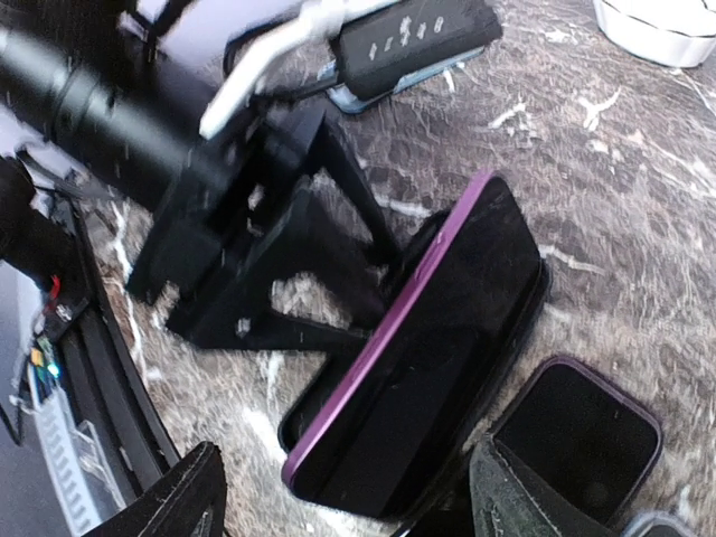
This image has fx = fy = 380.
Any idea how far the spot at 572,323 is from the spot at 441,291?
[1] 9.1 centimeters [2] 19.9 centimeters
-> 1
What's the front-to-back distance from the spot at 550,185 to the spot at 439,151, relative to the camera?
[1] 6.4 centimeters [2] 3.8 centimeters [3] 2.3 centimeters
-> 2
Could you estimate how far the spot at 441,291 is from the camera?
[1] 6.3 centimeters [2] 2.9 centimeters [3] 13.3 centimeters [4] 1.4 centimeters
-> 3
